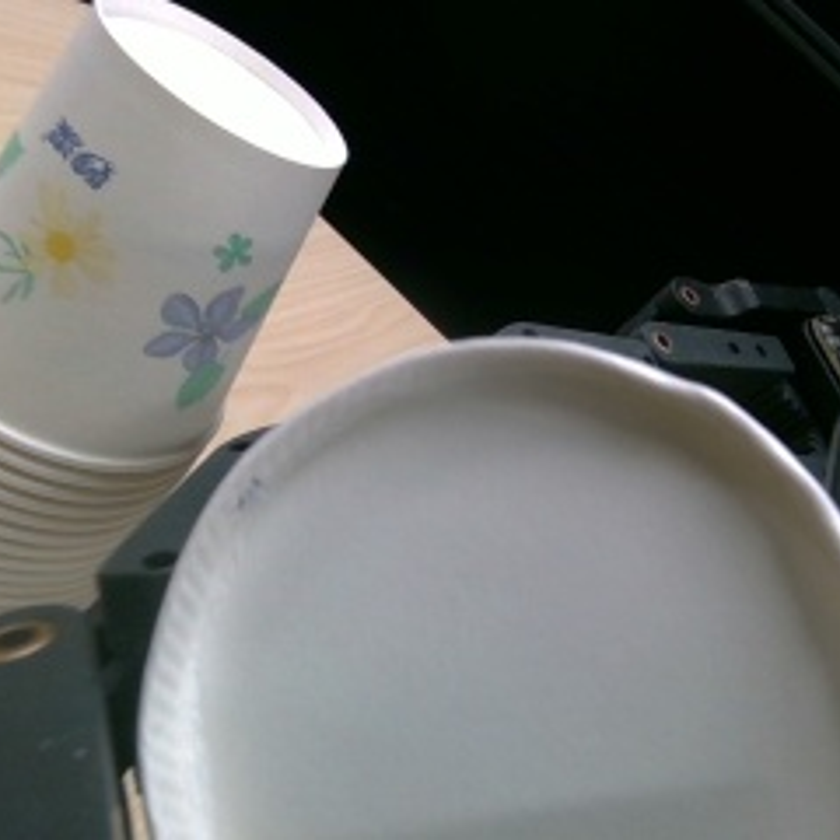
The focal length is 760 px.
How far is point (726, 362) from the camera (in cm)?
16.5
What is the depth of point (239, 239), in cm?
14.7
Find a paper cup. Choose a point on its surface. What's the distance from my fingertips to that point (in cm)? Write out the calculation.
Where the fingertips would meet: pixel (562, 470), depth ≈ 11.4 cm
Paper cup: pixel (96, 292), depth ≈ 14.4 cm
Forward = object depth - fingertip depth = 14.4 - 11.4 = 3.0 cm
Right of the fingertips ≈ -8.6 cm
Down from the fingertips ≈ -3.2 cm
Total distance = √(forward² + right² + down²) = √(3.0² + (-8.6)² + (-3.2)²) = 9.7 cm
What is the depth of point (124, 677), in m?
0.065
